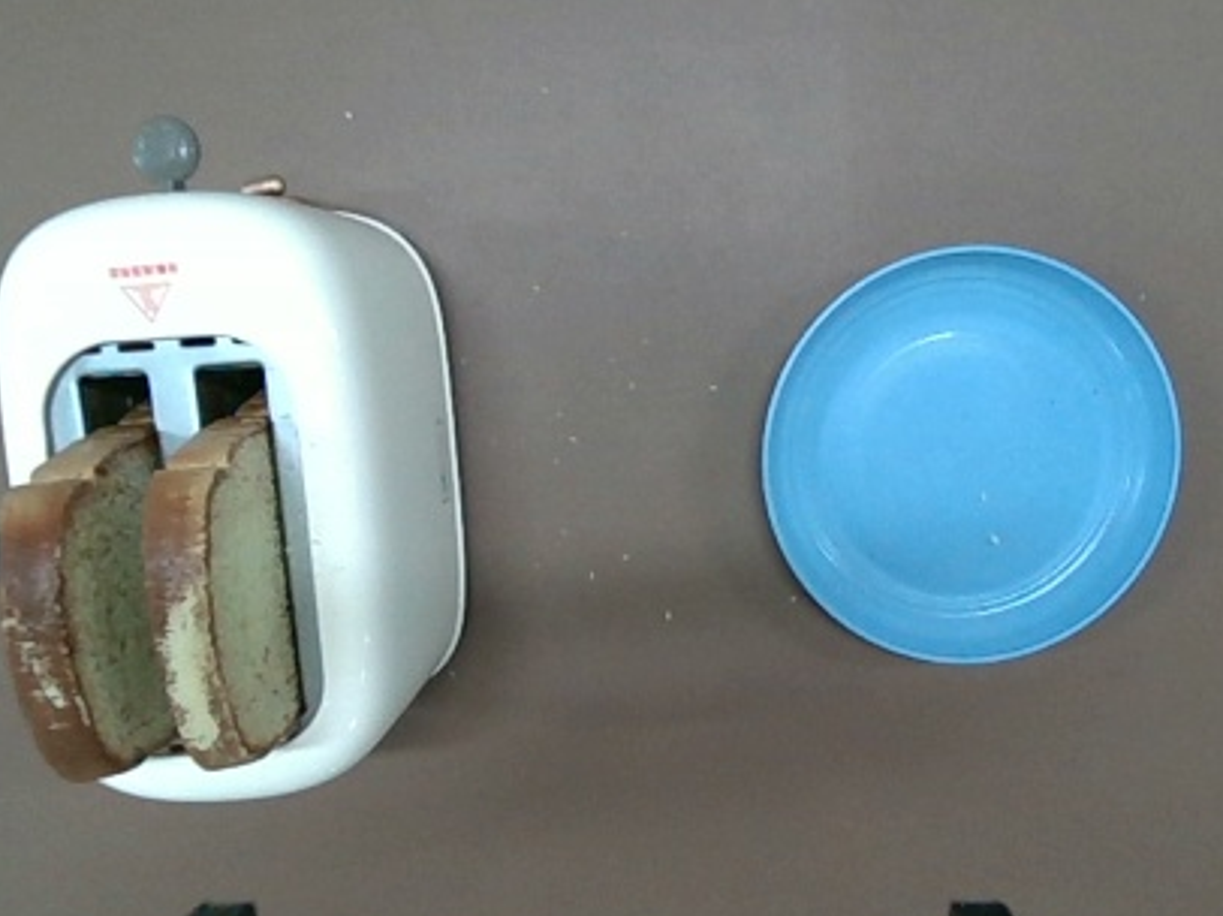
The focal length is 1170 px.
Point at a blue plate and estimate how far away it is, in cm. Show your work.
Pixel: (977, 420)
Edges: (763, 454), (1179, 454)
Span in pixels = 1179 - 763 = 416 px
True span ~ 19.8 cm
Distance = focal length * true span / span in pixels = 1170 * 19.8 / 416 = 55.7 cm
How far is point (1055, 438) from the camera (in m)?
0.562
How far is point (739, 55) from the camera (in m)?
0.546
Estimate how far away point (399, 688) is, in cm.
45.3
